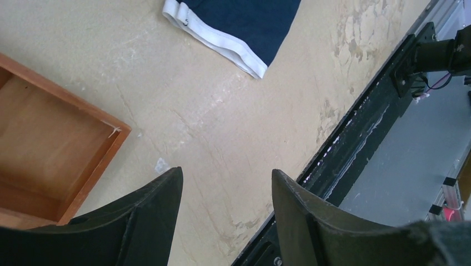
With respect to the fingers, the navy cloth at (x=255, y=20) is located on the right.
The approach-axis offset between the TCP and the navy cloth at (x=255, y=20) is 20.9 centimeters.
